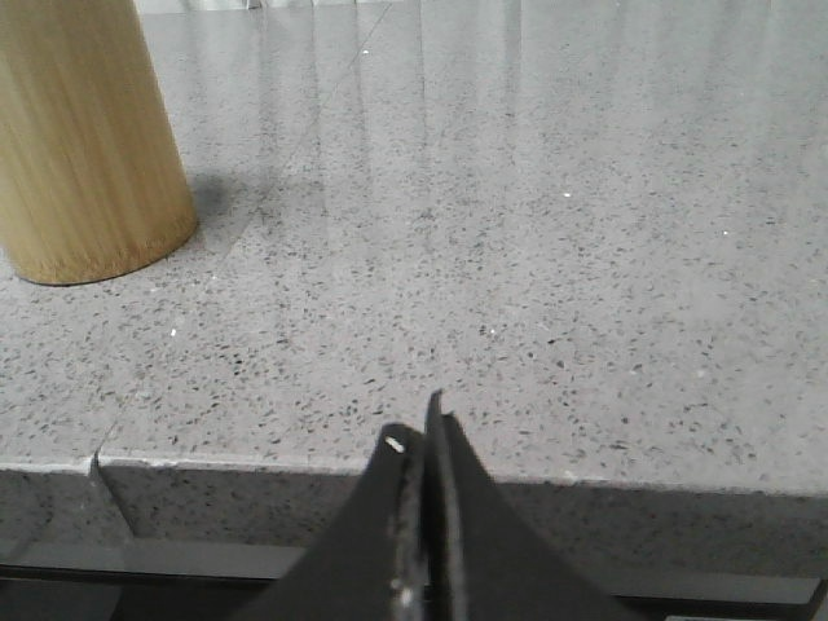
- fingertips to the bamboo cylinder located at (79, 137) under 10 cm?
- no
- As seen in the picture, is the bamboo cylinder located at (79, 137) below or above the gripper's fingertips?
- above
